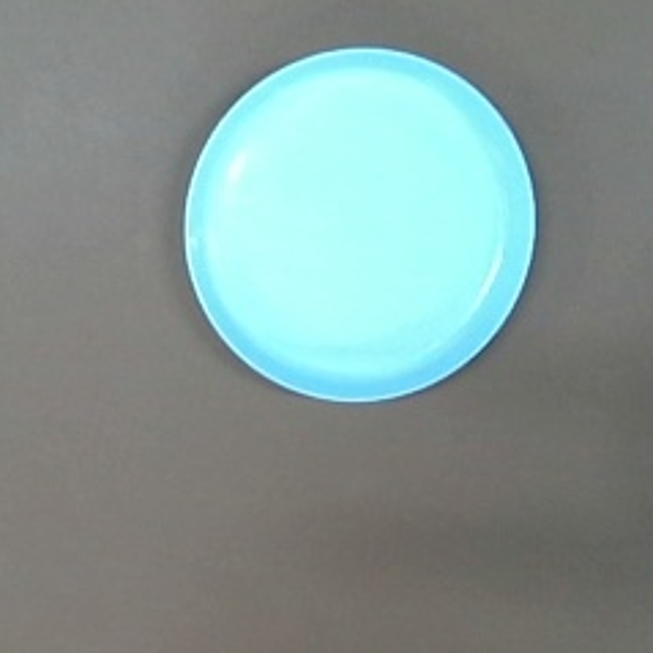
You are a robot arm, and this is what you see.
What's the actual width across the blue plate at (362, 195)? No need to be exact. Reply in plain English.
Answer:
That'd be about 7 in.
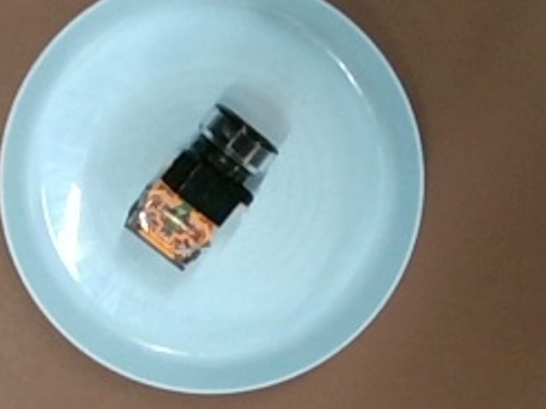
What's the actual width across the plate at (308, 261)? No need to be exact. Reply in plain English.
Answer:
That'd be about 7 in.
